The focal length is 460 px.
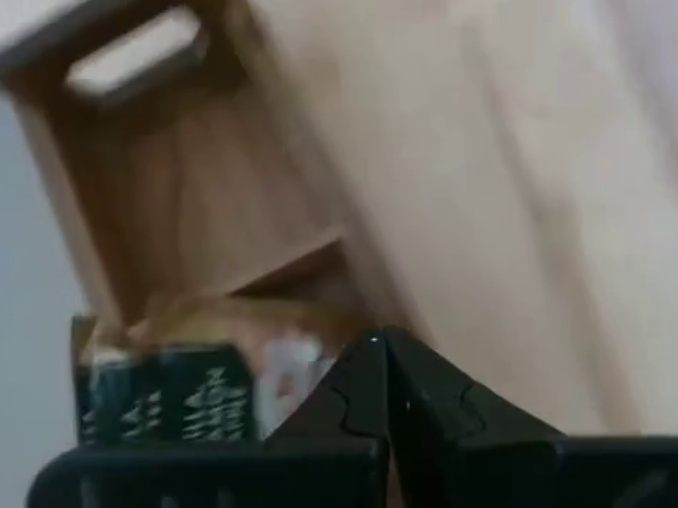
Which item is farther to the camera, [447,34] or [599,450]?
[447,34]

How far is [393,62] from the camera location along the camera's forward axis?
169mm

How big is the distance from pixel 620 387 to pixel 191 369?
13.1cm

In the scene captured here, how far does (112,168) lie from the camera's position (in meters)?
0.176

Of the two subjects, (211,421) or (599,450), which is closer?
(599,450)

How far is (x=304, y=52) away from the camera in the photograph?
0.576 ft

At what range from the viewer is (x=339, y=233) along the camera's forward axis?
0.526ft

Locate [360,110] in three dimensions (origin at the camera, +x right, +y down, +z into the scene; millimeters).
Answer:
(8, -53, 169)

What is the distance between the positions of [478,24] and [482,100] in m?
0.029

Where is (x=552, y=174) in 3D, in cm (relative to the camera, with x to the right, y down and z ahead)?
(7.3, -2.7, 15.6)

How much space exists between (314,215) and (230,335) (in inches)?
2.50

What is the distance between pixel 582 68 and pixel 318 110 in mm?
93

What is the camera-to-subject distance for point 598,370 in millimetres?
147

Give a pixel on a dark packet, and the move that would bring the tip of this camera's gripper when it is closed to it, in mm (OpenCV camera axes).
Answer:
(161, 407), offset (-49, 14, -7)

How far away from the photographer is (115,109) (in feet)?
0.515

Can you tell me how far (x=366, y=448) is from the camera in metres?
0.035

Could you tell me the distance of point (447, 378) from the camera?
0.075 metres

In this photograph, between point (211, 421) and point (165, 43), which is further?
point (165, 43)
